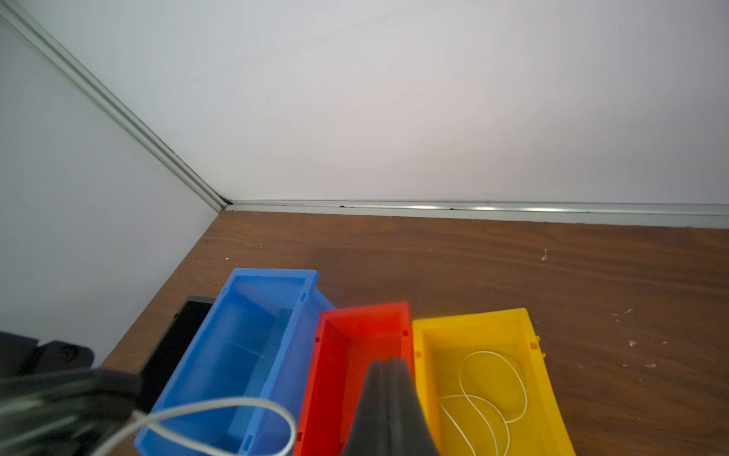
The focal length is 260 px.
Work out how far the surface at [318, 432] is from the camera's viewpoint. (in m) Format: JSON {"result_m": 0.282}
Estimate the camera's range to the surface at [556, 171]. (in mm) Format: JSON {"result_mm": 364}
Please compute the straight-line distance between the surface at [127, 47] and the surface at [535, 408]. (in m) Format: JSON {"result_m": 0.764}
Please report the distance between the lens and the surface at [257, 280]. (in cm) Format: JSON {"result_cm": 37.8}
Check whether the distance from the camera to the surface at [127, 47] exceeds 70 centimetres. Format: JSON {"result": false}
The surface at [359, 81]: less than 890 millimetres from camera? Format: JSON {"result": true}
